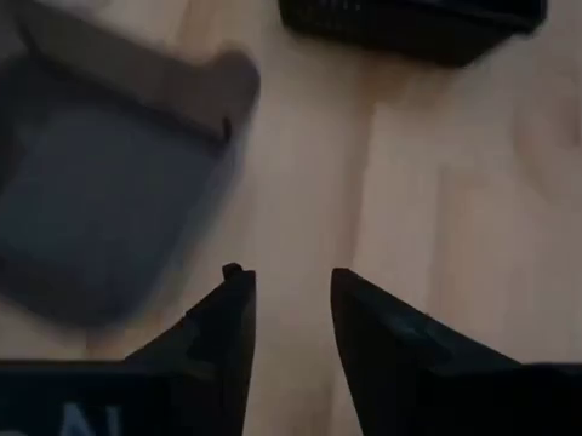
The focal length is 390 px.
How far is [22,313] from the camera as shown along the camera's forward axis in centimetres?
20.8

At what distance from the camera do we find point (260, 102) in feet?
0.86

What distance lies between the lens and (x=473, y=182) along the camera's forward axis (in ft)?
0.88

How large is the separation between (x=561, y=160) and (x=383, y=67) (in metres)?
0.14

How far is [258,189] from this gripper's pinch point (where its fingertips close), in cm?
14.4

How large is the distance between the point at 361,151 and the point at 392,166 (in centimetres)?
2.2

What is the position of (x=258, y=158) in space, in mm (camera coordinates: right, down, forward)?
(-21, -38, 252)

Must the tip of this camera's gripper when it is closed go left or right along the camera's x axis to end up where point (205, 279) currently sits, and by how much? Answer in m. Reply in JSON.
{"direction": "left", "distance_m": 0.053}

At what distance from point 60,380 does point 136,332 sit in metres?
0.20

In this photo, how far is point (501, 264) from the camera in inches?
10.08

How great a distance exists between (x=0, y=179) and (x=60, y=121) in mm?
50

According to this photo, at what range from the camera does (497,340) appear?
0.24 meters

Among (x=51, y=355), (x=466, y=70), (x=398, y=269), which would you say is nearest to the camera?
(x=51, y=355)

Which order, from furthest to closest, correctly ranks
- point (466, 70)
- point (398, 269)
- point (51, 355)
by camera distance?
point (466, 70), point (398, 269), point (51, 355)

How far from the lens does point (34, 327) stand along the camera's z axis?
8.16 inches

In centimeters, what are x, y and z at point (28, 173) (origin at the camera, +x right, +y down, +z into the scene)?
(-16.1, -2.7, 22.9)

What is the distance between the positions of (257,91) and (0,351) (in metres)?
0.22

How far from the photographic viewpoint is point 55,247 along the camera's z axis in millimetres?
220

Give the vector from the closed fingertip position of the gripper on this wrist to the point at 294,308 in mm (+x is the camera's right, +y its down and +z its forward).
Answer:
(-1, 33, 121)

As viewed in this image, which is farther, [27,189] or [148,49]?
[148,49]

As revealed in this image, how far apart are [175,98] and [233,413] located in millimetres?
225

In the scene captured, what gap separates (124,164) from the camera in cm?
23.9

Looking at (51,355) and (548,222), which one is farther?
(548,222)

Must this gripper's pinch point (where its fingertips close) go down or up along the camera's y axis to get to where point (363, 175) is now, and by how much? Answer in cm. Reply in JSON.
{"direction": "up", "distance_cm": 4.8}

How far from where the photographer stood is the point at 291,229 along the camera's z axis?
243 millimetres

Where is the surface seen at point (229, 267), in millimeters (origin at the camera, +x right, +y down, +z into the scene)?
(-37, 29, 231)

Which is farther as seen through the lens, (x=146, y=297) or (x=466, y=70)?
(x=466, y=70)
